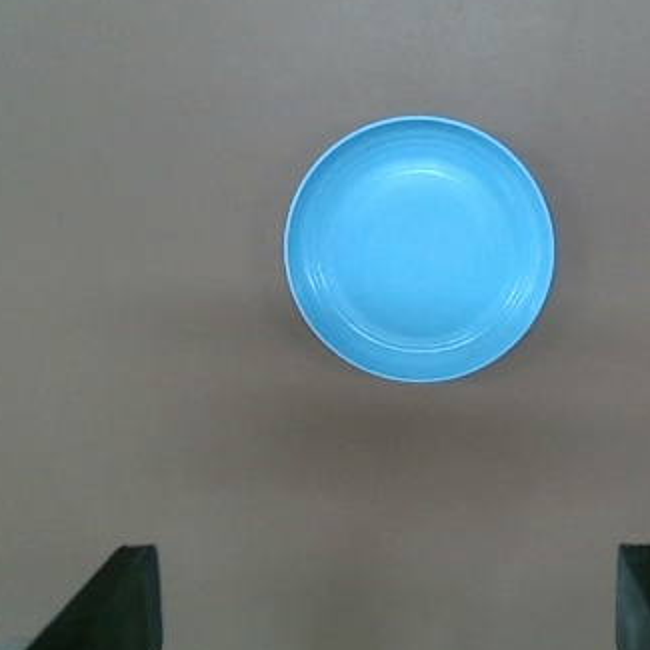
Q1. Grasp planning: width of the blue plate @ (419, 245)? Measure in millimeters. Tell me briefly.
A1. About 196mm.

Q2. Camera-to-blue plate @ (419, 245) range? Measure in millimeters. Tell me briefly.
A2. Close to 585mm.

